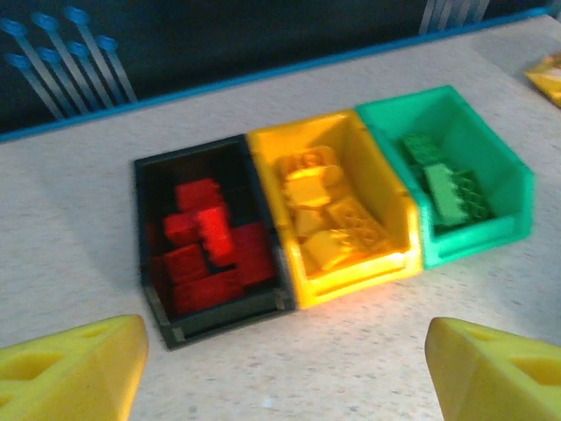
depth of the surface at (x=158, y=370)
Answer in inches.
12.1 in
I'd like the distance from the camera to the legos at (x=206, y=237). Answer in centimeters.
32.4 cm
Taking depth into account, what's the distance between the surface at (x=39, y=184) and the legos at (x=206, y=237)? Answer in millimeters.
268 mm
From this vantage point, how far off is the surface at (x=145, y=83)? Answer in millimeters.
515 mm
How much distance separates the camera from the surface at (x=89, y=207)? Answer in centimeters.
41.0 cm
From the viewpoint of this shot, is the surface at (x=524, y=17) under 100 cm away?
yep
